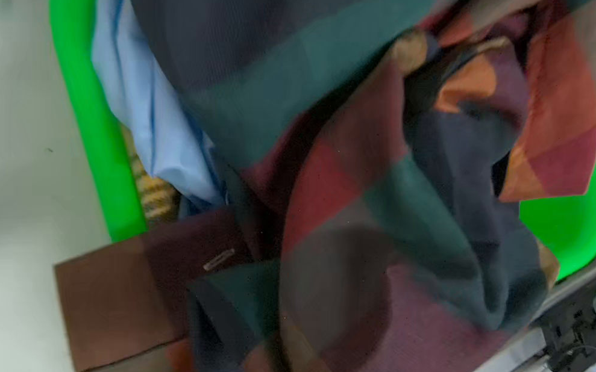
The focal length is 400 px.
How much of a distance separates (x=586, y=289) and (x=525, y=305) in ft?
1.18

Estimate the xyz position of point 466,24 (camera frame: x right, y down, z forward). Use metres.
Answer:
(0.065, -0.058, 0.173)

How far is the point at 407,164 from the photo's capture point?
0.14 m

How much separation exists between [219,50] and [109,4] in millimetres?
68

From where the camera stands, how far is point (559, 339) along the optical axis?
1.418ft

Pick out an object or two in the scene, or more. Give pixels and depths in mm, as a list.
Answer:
- barely visible yellow plaid shirt [154, 192]: 184 mm

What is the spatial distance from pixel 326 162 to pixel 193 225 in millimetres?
67

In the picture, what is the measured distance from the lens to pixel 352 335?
0.13 m

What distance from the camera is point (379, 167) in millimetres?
145

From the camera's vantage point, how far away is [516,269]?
184mm

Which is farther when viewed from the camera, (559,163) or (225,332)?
(559,163)

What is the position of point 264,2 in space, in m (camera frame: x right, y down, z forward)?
(-0.013, -0.060, 0.149)

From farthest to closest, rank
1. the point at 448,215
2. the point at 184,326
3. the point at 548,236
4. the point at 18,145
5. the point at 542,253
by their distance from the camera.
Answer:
the point at 548,236 > the point at 18,145 > the point at 542,253 > the point at 184,326 > the point at 448,215

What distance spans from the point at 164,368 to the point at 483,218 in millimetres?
140

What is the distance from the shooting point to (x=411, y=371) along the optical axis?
0.459 feet

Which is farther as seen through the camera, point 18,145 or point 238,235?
point 18,145

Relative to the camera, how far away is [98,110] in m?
0.18

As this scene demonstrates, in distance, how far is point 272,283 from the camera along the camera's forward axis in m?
0.15
